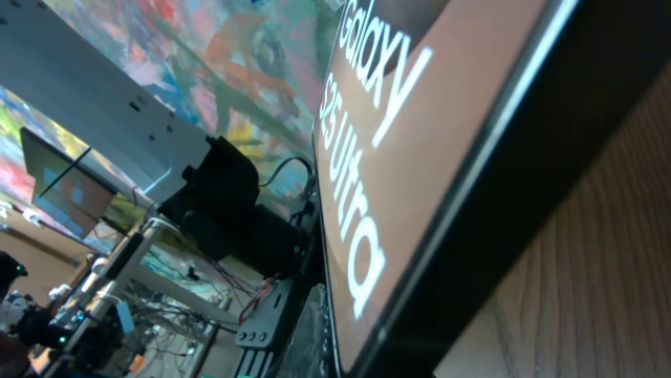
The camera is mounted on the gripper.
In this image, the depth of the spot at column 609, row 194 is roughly 198 mm.
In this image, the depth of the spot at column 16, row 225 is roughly 3339 mm.
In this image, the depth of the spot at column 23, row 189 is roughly 2591 mm.
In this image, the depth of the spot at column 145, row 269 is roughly 1428 mm.
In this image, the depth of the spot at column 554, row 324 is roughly 179 mm.
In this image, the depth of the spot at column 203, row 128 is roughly 1213 mm.
